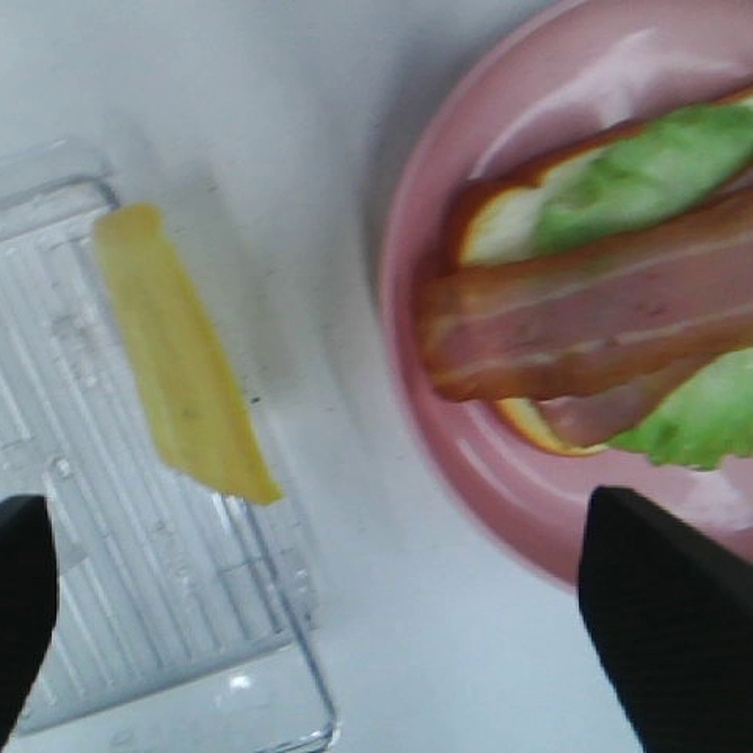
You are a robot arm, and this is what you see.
Ignoring left-right and up-down, how far ahead of the fingers along the gripper's axis is the bacon at x=722, y=278?
The bacon at x=722, y=278: 12.4 cm.

How far left or right should I steer the arm to line up with the bacon at x=722, y=278?
Approximately 12.4 cm to the right.

Must the jaws be moved left so they line up with the plate at x=593, y=63?
No.

Vertical offset of the bacon at x=722, y=278 w.r.t. gripper axis, end-effector frame.
Moving 0.7 cm up aligns it.

Tell me the along-axis distance from the gripper's tips to the plate at x=593, y=63.
The plate at x=593, y=63: 16.3 cm.

